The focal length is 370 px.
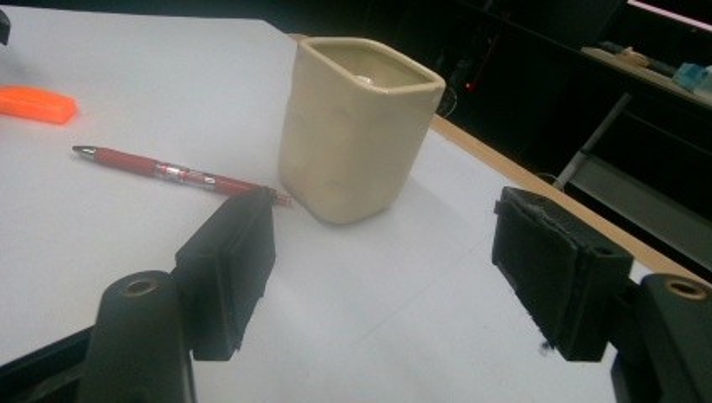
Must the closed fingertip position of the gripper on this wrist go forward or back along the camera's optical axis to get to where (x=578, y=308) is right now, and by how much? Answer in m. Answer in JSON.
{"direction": "back", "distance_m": 0.042}

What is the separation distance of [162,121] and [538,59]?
5.314 ft

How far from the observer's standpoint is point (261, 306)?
0.199 metres

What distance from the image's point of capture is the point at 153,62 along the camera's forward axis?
0.388 m

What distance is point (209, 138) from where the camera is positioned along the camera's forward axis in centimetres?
30.9

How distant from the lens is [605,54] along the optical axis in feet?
3.487

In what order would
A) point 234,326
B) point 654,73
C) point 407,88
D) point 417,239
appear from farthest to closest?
point 654,73
point 417,239
point 407,88
point 234,326

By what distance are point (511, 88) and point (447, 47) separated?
37.1 cm

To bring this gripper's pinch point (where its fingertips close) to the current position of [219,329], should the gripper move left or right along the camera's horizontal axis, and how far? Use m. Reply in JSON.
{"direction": "left", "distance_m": 0.035}

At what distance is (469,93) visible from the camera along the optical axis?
1917 mm

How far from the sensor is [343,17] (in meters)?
1.401

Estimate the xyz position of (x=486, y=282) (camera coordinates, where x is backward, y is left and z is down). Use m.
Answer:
(-0.262, -0.094, 0.059)

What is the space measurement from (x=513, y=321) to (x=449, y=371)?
69mm

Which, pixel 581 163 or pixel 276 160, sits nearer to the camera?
pixel 276 160

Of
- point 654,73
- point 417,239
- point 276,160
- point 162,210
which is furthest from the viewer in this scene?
point 654,73

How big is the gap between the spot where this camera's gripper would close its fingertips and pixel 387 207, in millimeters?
189

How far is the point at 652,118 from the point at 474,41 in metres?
0.860

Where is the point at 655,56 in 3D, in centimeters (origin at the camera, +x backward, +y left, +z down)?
(-124.2, -102.9, -49.7)

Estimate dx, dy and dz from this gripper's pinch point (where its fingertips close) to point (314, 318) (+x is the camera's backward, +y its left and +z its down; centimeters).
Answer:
(-9.0, 3.1, 5.8)

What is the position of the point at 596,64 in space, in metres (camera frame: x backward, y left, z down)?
(-0.890, -0.594, -0.336)

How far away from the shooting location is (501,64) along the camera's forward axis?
1720mm

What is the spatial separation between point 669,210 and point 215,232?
5.659 feet

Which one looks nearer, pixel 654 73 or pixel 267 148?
pixel 267 148

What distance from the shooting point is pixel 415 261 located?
10.27 inches

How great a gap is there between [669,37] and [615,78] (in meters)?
0.584

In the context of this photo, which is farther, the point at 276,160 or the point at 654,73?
the point at 654,73

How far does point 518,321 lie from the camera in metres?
0.242
